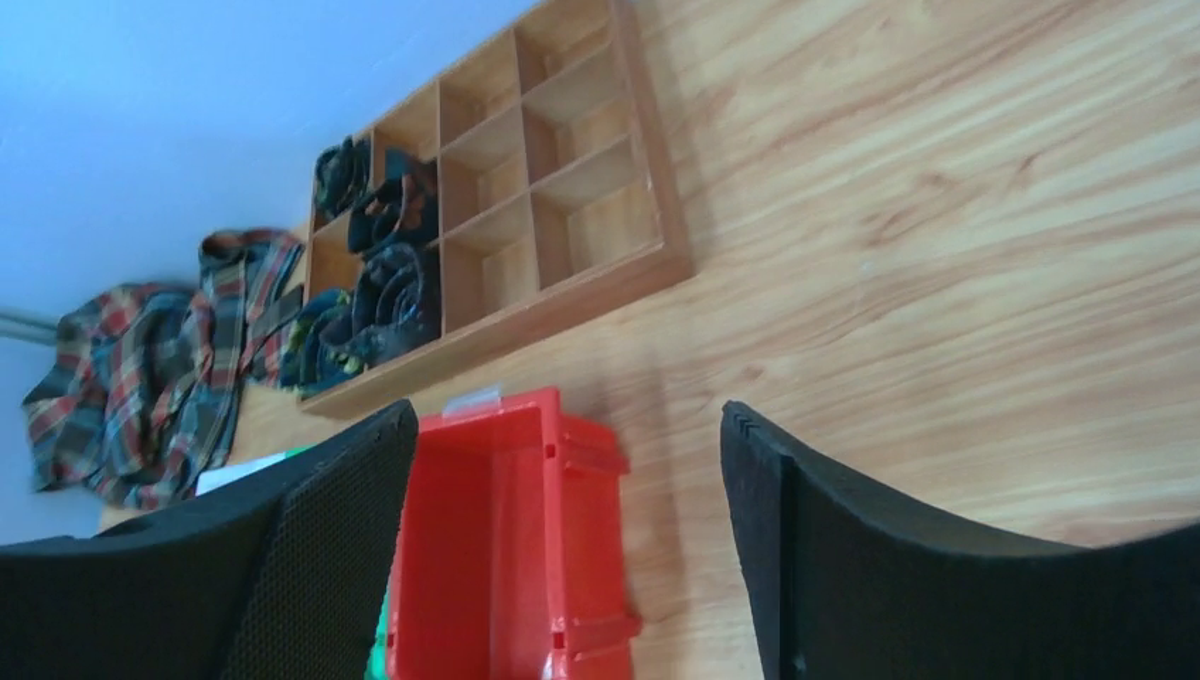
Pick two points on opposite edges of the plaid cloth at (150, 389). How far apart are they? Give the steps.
Real size: about 34.1 cm
Endpoints: (102, 497), (222, 232)
Size in the image = sqrt((222 - 102)^2 + (497 - 232)^2) = 291 px
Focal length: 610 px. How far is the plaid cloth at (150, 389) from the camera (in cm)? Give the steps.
Distance from the camera = focal length * real size / size in the image = 610 * 34.1 / 291 = 71.5 cm
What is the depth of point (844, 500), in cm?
8.5
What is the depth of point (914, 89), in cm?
34.4
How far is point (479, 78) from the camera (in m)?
0.528
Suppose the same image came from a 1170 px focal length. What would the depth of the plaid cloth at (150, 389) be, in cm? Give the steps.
Distance from the camera = focal length * real size / size in the image = 1170 * 34.1 / 291 = 137.1 cm
